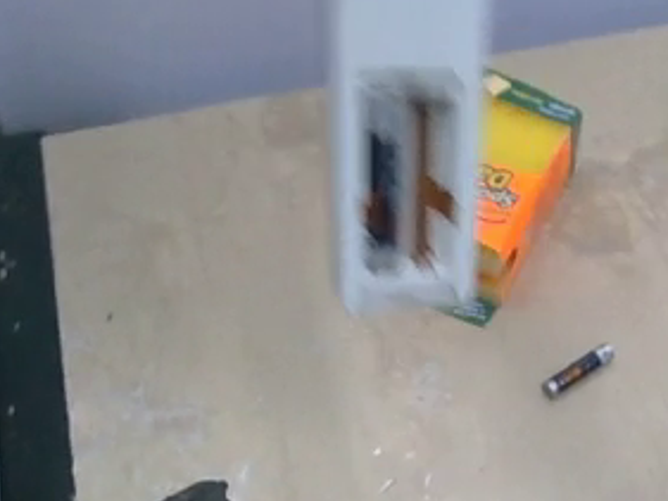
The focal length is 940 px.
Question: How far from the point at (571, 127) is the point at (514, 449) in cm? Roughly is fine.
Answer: 19

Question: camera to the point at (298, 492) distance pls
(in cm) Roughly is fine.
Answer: 45

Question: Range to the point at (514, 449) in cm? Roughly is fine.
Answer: 45

